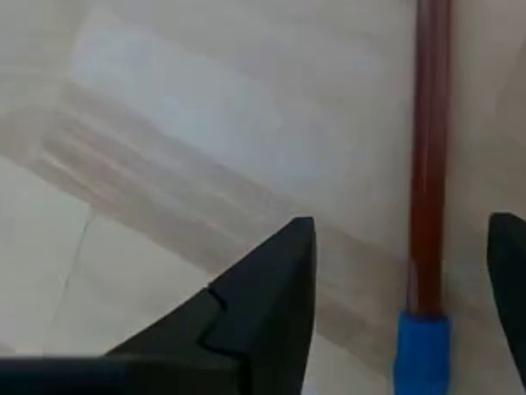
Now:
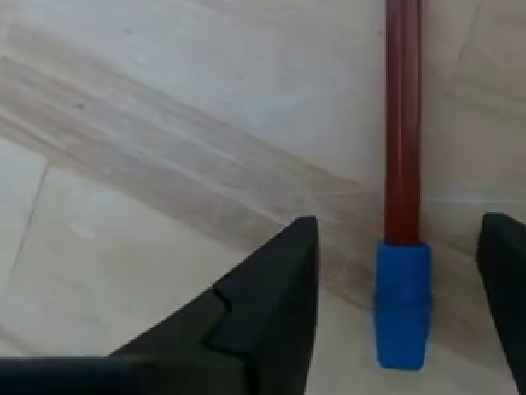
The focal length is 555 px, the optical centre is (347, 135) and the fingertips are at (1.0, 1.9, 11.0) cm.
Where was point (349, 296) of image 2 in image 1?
[370, 361]
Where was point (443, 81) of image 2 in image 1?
[463, 153]
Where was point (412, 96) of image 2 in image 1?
[438, 150]
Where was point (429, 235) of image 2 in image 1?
[449, 303]
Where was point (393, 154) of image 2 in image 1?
[417, 210]
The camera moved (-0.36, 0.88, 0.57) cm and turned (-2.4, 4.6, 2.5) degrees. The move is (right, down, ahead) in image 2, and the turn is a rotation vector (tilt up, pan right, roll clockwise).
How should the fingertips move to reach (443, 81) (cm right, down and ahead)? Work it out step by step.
Match in image 1: (463, 153)
Lens distortion: small
With the camera's turn undone = (463, 153) rotated by (2.4, -4.6, -2.5) degrees = (417, 126)
Disparity in y = 126 - 81 = 45 px
Pixels from centre = 126 - 135 = -9 px
Depth = (focal length * move down - pixels from centre * move ahead) / disparity = (555 * 0.88 - (-9) * 0.57) / 45 = (488.4 - (-5.13)) / 45 = 493.53 / 45 = 11.0 cm
Right of the camera = (x - centre x) * depth / focal length = (443 - 347) * 11.0 / 555 = 1.9 cm
Down from the camera = (y - centre y) * depth / focal length = (81 - 135) * 11.0 / 555 = -1.1 cm
Offset = (right, down, depth) - fingertips = (1.9, -1.1, 11.0) - (1.0, 1.9, 11.0) = (0.9, -3.0, 0.0) cm
Between the fingers? no
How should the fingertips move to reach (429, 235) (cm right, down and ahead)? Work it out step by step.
Match in image 1: (449, 303)
Lens distortion: small
With the camera's turn undone = (449, 303) rotated by (2.4, -4.6, -2.5) degrees = (409, 273)
Disparity in y = 273 - 235 = 38 px
Pixels from centre = 273 - 135 = 138 px
Depth = (focal length * move down - pixels from centre * move ahead) / disparity = (555 * 0.88 - 138 * 0.57) / 38 = (488.4 - 78.66) / 38 = 409.74 / 38 = 10.8 cm
Right of the camera = (x - centre x) * depth / focal length = (429 - 347) * 10.8 / 555 = 1.6 cm
Down from the camera = (y - centre y) * depth / focal length = (235 - 135) * 10.8 / 555 = 1.9 cm
Offset = (right, down, depth) - fingertips = (1.6, 1.9, 10.8) - (1.0, 1.9, 11.0) = (0.6, 0.0, -0.2) cm
Between the fingers? yes
